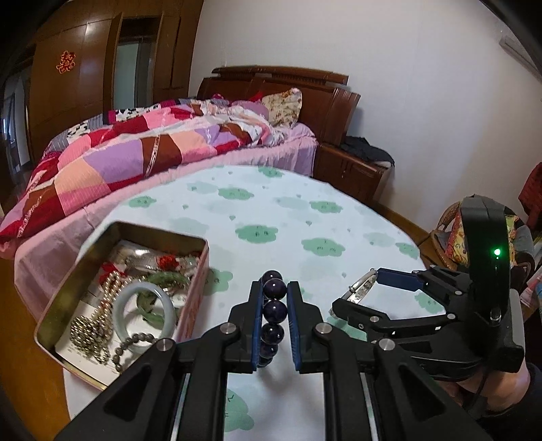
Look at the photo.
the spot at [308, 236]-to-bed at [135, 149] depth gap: 0.303 m
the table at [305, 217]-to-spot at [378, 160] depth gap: 0.885 m
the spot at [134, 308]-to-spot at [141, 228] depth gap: 0.048 m
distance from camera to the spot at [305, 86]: 1.392 m
